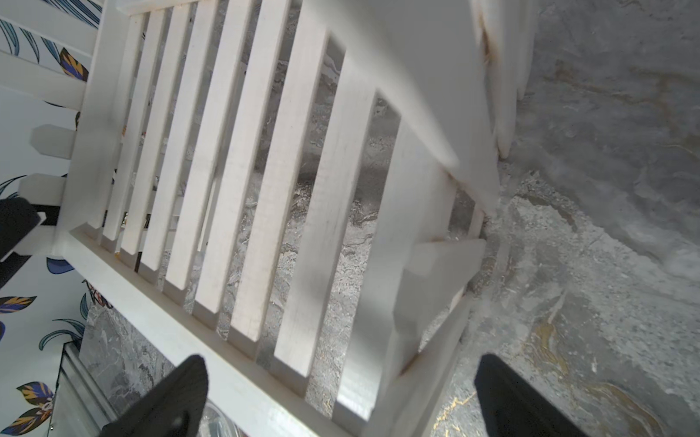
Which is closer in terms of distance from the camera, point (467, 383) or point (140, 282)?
point (140, 282)

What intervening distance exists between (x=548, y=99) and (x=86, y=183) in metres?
0.348

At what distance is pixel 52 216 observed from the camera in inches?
8.87

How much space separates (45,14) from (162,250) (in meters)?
0.178

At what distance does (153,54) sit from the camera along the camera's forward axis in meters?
0.197

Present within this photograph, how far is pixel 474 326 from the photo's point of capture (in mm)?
215

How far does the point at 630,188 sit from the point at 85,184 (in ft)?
1.242

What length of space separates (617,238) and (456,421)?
0.512 feet

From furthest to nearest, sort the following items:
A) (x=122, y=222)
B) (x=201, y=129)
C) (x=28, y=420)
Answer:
1. (x=28, y=420)
2. (x=122, y=222)
3. (x=201, y=129)

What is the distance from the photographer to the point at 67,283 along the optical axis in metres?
0.521

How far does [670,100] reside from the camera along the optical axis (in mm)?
173

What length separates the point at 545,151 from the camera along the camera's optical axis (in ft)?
0.660

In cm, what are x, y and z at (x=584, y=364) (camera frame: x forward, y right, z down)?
(18.5, 14.4, 8.3)

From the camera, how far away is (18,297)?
47.0 centimetres

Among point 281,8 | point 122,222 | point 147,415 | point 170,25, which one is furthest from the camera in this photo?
point 122,222

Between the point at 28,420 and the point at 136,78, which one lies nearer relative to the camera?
the point at 136,78

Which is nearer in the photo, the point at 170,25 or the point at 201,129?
the point at 201,129

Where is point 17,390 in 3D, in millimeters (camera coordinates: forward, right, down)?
(497, -566, 274)

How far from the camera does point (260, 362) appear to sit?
14.6 centimetres

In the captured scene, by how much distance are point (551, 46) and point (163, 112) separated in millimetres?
267

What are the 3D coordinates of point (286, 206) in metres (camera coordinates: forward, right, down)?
(0.137, -0.030, -0.006)

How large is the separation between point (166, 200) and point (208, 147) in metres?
0.044

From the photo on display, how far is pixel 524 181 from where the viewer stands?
0.674ft
